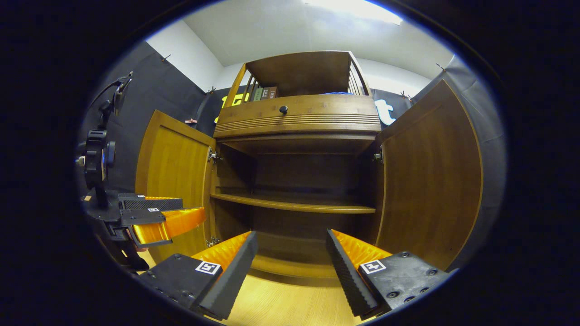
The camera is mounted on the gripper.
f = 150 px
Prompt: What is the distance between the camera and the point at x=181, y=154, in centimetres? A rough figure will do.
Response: 32 cm

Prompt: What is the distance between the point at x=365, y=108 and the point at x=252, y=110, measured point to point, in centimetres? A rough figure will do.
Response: 37 cm

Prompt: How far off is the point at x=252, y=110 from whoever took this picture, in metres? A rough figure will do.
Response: 0.46 m

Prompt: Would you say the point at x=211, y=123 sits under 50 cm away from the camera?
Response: No

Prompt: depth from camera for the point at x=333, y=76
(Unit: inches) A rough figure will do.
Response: 26 in

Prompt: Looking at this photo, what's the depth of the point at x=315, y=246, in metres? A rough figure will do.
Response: 0.62 m

